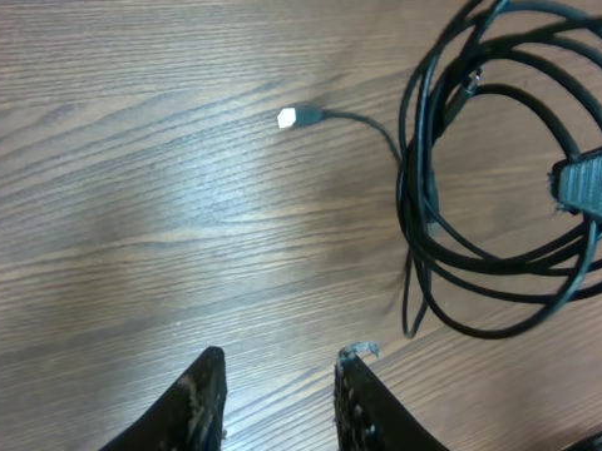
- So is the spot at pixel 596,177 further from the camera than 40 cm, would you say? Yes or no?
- No
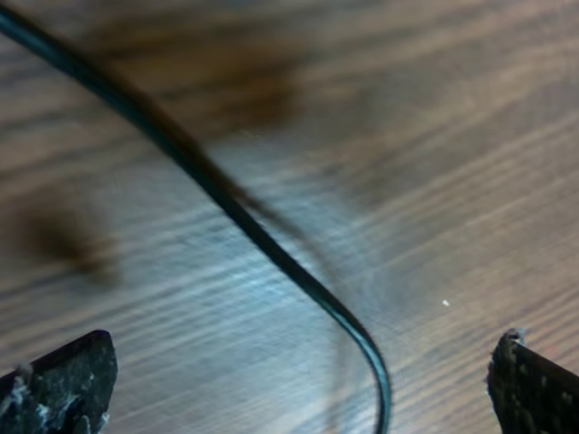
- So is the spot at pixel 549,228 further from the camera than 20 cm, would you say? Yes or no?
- No
